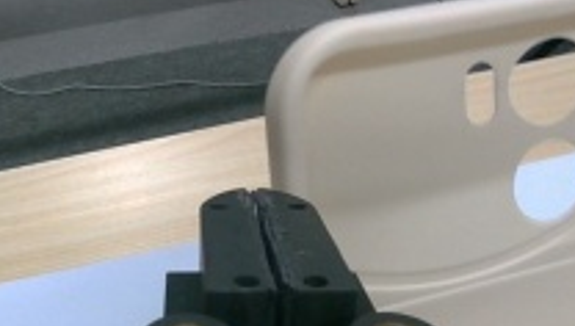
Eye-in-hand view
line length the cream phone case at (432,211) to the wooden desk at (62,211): 230 millimeters
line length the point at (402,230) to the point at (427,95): 29 millimeters
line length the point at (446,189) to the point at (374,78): 30 millimeters
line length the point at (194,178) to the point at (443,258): 212 millimeters
